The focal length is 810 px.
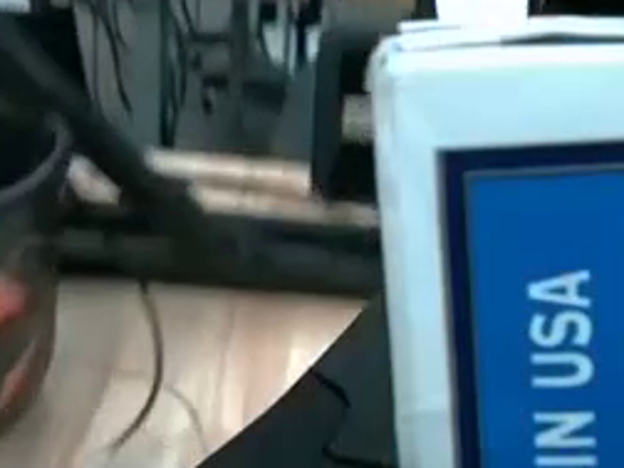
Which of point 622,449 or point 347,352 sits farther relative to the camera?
point 347,352

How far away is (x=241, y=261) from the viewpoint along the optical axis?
0.497 meters

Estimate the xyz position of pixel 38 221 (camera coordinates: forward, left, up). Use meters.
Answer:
(0.335, 0.105, 0.006)

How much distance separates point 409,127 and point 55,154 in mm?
309

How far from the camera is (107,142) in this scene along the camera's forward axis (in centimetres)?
46.8

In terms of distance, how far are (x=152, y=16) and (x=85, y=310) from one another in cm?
111.2

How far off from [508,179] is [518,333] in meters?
0.011

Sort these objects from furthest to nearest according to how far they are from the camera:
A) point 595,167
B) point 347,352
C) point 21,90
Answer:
point 21,90
point 347,352
point 595,167

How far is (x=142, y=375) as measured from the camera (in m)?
0.437

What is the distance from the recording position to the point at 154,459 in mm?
390

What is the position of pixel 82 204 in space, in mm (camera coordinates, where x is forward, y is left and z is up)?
(538, 142, 20)

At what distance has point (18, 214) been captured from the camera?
32.0 cm

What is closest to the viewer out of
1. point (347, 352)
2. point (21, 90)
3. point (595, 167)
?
point (595, 167)

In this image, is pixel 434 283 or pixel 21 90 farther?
pixel 21 90

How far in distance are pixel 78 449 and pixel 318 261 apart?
0.172 m

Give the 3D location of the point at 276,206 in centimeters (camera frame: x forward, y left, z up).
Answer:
(55.4, 2.2, 1.9)

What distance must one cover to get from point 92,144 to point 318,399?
417 mm

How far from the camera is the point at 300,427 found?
0.217 ft

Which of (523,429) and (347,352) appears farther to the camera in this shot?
(347,352)

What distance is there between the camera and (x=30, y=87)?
0.430 m

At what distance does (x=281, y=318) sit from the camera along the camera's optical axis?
0.486 metres

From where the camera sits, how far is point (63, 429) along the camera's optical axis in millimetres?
403

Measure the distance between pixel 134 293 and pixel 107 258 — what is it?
0.092ft
